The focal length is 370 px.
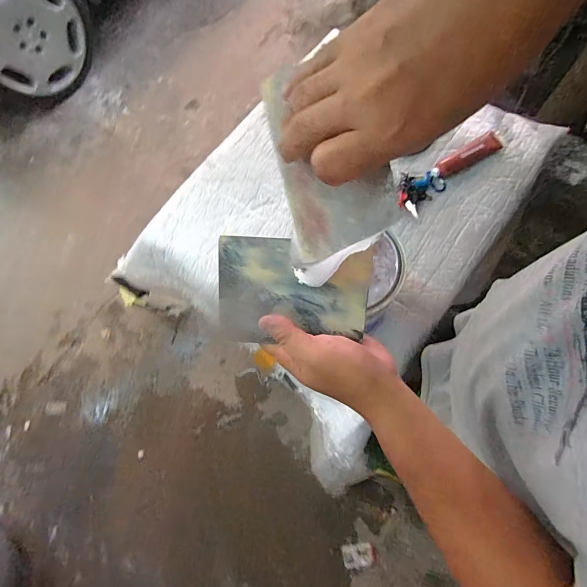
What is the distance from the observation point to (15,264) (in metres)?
1.607

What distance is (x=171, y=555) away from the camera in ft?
4.399

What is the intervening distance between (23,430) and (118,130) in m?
1.454

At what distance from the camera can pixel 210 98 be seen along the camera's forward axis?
1859mm

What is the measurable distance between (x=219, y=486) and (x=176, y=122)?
5.673 feet

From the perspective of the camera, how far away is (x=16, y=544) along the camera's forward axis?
1.302 metres

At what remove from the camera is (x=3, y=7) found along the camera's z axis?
5.135 feet

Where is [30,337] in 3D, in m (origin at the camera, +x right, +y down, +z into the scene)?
(-1.185, 0.200, 1.662)

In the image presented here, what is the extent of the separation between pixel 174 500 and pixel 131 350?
601mm

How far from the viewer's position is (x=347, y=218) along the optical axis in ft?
0.869

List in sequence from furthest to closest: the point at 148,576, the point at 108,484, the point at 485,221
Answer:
the point at 108,484, the point at 148,576, the point at 485,221

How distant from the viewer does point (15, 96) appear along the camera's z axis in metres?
1.799

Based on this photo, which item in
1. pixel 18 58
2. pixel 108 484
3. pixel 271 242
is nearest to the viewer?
pixel 271 242

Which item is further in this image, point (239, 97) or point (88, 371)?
point (239, 97)

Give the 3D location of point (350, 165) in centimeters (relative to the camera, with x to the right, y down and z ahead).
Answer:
(3.2, -7.1, 20.5)

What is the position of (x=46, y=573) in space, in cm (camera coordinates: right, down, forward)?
(-84.5, 95.6, 126.3)

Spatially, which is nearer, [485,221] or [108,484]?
[485,221]

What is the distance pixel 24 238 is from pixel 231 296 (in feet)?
5.549

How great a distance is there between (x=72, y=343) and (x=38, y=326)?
0.247 metres

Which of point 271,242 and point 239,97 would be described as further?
point 239,97

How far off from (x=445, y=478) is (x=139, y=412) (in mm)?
1403

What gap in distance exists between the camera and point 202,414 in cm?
147.0

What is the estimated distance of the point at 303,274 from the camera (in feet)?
1.084
